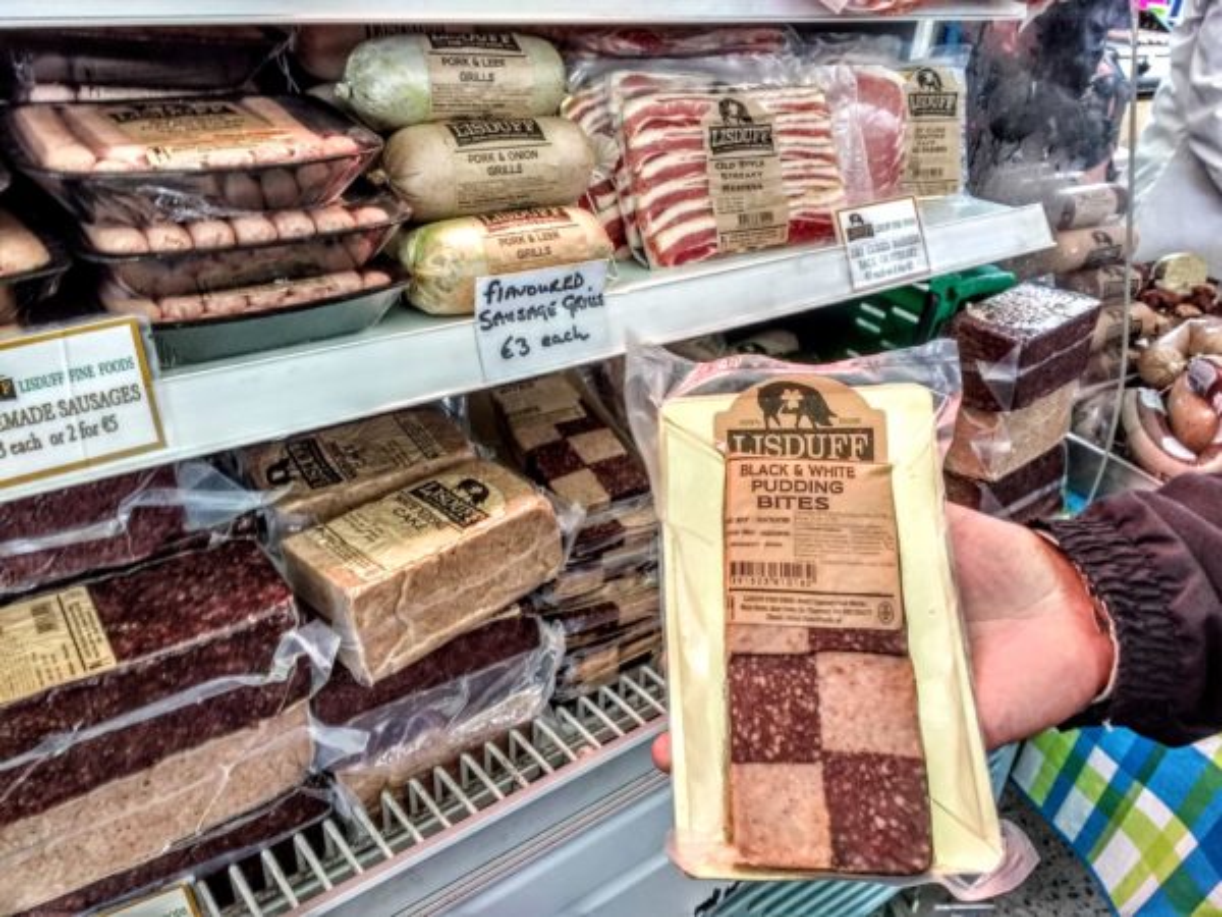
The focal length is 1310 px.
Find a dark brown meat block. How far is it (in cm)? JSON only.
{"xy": [428, 669], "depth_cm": 71.7}
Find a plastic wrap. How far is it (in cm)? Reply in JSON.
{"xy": [850, 642], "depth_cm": 63.2}
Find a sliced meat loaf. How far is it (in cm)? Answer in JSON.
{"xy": [426, 563], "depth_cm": 67.2}
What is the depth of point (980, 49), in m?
0.98
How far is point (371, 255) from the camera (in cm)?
62.9
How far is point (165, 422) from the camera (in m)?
0.55
